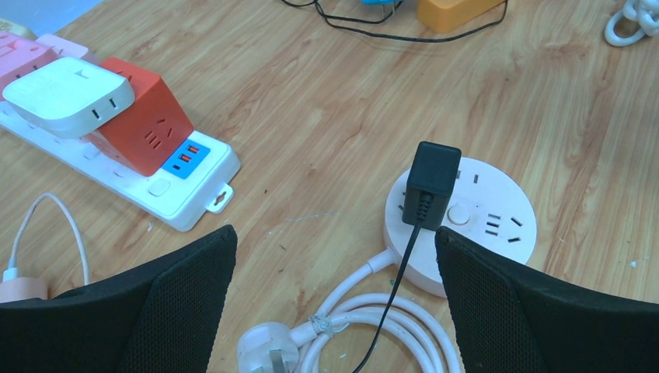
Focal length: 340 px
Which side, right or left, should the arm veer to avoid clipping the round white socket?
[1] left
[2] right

1

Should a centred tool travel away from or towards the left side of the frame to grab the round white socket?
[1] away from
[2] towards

1

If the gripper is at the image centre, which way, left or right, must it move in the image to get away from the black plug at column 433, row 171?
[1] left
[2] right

1

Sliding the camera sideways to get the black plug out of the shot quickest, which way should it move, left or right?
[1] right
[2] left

2

